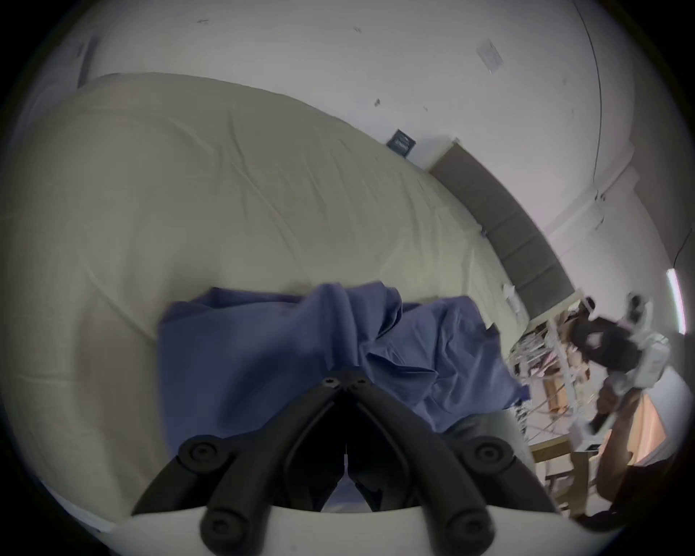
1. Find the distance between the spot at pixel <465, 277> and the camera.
40 cm from the camera.
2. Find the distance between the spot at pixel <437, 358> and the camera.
20 cm from the camera.
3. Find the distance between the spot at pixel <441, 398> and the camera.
18 cm from the camera.
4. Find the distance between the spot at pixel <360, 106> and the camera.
82 cm from the camera.
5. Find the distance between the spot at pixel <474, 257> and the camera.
52 cm from the camera.
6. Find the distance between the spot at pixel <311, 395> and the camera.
8 cm from the camera.
